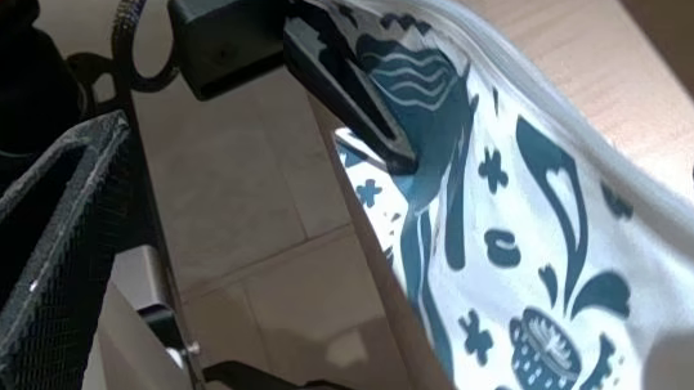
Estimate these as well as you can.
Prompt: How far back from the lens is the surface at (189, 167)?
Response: roughly 5 ft

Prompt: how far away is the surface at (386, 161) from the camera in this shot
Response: roughly 1 ft

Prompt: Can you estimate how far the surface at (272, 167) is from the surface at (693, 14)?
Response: roughly 3 ft

